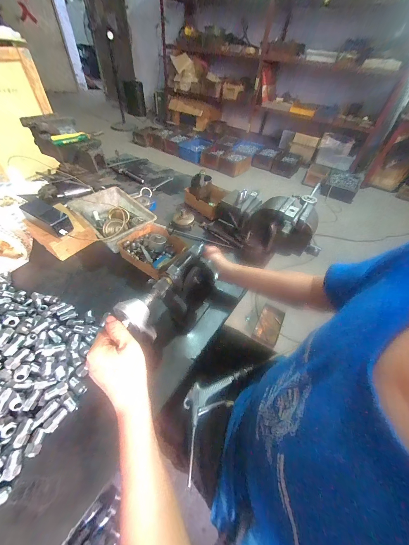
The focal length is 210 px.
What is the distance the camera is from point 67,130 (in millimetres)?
801

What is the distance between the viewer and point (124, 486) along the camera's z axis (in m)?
0.223

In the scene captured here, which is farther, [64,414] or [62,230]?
[62,230]

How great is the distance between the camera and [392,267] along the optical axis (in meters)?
0.256

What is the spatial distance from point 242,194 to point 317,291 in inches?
14.02

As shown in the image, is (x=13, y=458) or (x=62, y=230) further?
(x=62, y=230)

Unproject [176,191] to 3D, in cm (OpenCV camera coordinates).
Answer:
(-12.3, -35.6, 88.1)

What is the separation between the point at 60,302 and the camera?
495 millimetres

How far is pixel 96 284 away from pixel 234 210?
45.1 cm

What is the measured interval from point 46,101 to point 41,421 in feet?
7.136

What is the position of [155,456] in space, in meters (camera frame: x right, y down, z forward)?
(-0.054, 0.202, 0.236)

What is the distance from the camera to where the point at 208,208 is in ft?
2.371

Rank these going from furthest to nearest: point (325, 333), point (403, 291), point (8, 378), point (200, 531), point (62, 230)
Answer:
point (200, 531), point (62, 230), point (8, 378), point (325, 333), point (403, 291)

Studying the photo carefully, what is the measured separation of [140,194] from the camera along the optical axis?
0.788 m

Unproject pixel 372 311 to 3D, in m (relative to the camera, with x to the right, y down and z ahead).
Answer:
(0.188, 0.042, 0.232)

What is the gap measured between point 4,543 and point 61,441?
10.1cm

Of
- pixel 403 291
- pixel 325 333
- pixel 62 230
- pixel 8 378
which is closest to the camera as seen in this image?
pixel 403 291

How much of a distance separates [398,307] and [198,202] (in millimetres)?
667

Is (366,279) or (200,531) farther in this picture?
(200,531)

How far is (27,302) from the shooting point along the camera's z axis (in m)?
0.478

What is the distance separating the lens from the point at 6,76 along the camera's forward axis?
1.295 metres

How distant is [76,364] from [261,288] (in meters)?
0.415

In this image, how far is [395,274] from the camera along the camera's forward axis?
0.243 m
